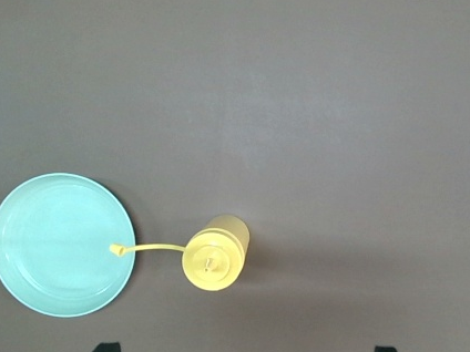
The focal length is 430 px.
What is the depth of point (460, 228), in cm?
60.3
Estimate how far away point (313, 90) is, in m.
0.59
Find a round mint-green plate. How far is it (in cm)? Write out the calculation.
Position in the image: (57, 226)
Opposite edges: (62, 173), (62, 316)
Size in the image = 316 - 173 = 143 px
Actual size: about 19.8 cm
Distance from the camera = focal length * actual size / size in the image = 430 * 19.8 / 143 = 59.5 cm
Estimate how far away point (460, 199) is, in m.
0.60
